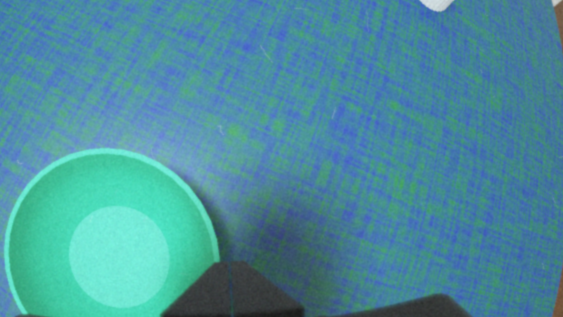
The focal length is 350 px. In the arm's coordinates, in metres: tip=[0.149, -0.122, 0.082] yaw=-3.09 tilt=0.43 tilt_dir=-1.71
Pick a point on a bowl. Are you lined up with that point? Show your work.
Bowl: at (106, 240)
Spot straight below the gripper: (218, 261)
Error right in the picture ≈ -0.071 m
Error up in the picture ≈ 0.011 m
Picture right, in the arm's axes = (cos(yaw), sin(yaw)) = (cos(-3.09), sin(-3.09)) = (-0.999, -0.052)
Picture up, in the arm's axes = (-sin(yaw), cos(yaw)) = (0.052, -0.999)
Move = error right · picture right + error up · picture up = -0.071 · (-0.999, -0.052) + 0.011 · (0.052, -0.999) = (0.072, -0.007) m
Target = tip + move = (0.149, -0.122) + (0.072, -0.007) = (0.221, -0.129) m
Length of the move = √(0.072² + (-0.007)²) = 0.072 m
Lined up (within 0.02 m)? 0.072 ≥ 0.02, so no
